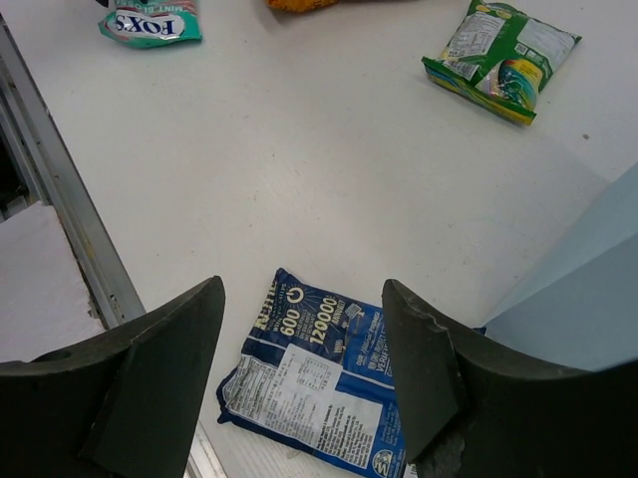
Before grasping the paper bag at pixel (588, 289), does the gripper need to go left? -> No.
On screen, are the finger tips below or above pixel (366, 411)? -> Above.
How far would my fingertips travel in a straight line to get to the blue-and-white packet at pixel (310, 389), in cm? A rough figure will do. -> 20
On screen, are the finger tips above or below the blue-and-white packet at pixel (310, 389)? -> Above.
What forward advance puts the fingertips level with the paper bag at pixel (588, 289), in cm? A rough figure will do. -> 3
